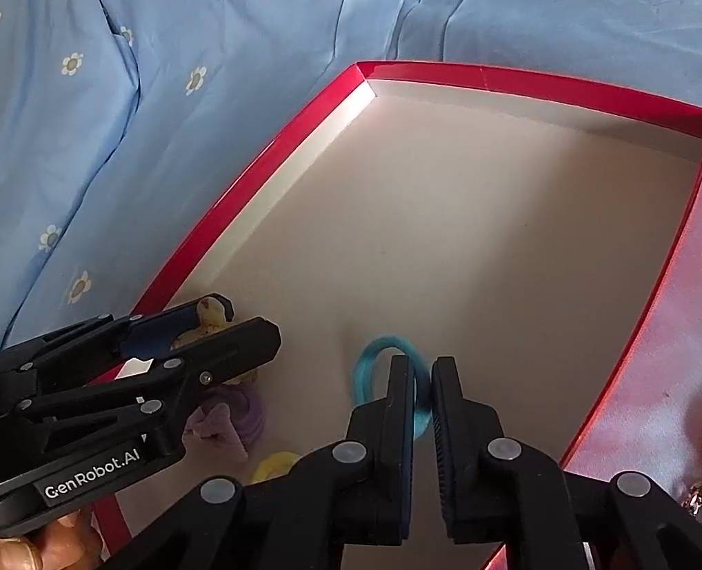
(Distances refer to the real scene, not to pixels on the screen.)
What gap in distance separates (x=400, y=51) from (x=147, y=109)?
50.4 cm

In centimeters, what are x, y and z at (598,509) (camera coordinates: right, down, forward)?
(4.5, 4.4, 6.3)

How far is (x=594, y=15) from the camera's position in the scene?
180 millimetres

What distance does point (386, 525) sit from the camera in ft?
0.23

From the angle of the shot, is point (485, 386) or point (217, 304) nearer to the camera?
point (485, 386)

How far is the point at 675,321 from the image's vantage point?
0.347 ft

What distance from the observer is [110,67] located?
0.61 meters

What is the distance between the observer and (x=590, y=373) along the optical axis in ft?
0.37

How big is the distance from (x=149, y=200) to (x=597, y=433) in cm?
41.6

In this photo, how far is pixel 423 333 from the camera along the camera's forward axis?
15.5 centimetres

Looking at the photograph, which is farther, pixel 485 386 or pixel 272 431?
pixel 272 431

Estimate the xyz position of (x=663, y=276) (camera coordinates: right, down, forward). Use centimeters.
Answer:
(8.2, -0.1, 9.1)

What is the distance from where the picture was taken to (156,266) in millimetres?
276

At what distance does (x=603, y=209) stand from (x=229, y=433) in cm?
17.1

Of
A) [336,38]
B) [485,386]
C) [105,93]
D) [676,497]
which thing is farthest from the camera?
[105,93]

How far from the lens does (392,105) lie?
240mm

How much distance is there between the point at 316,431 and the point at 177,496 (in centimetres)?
8.8

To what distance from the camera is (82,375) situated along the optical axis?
0.538ft

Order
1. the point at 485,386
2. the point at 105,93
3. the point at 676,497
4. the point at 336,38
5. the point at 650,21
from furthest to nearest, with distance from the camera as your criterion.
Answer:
the point at 105,93
the point at 336,38
the point at 650,21
the point at 485,386
the point at 676,497

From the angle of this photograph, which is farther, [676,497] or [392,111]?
[392,111]

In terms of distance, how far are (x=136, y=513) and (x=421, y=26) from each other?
1.203 ft

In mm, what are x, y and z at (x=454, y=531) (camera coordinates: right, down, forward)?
(17, 46, 67)

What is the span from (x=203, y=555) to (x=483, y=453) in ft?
0.18
